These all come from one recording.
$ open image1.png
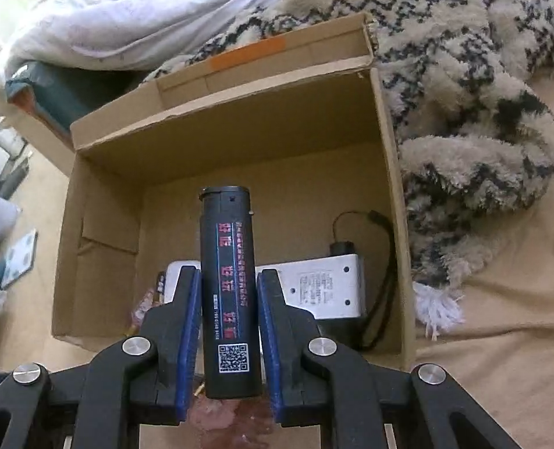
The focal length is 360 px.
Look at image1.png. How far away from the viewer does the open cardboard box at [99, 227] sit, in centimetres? 33.1
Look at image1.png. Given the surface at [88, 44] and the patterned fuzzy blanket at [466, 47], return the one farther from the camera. surface at [88, 44]
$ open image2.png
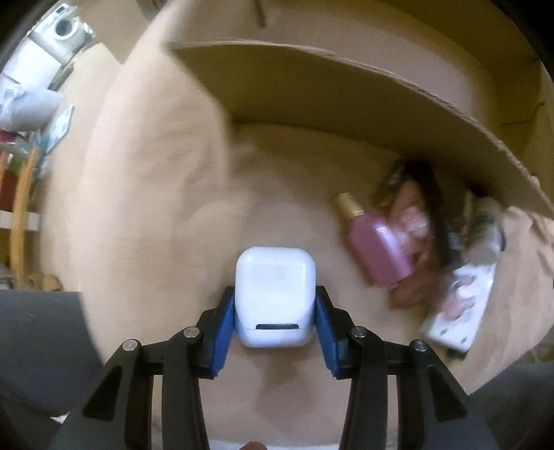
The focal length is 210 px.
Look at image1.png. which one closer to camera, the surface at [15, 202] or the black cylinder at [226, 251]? black cylinder at [226, 251]
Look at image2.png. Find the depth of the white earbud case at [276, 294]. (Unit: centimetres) 10.3
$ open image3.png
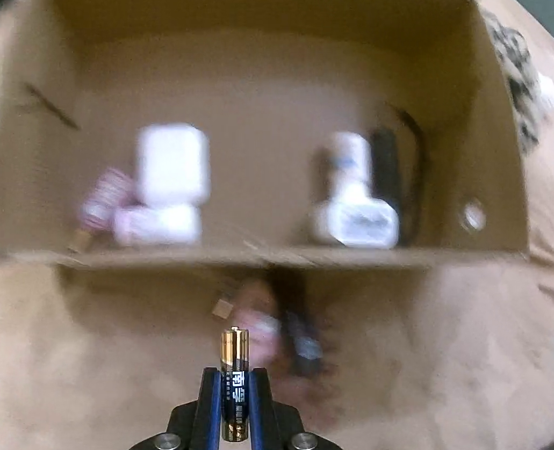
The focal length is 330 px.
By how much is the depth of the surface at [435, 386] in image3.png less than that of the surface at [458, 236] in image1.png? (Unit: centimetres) 4.7
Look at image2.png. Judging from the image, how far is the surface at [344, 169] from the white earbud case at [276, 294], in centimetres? 8.1
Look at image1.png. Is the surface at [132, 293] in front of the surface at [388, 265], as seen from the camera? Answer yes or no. No.
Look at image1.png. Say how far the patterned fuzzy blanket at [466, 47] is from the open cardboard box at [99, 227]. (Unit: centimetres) 40.2
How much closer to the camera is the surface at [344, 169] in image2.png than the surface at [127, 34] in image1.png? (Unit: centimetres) 39.9
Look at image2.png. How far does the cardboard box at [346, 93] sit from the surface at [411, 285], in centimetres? 10.9
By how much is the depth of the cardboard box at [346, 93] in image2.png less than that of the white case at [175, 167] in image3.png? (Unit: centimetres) 15.3
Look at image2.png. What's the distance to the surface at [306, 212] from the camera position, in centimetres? 11.6
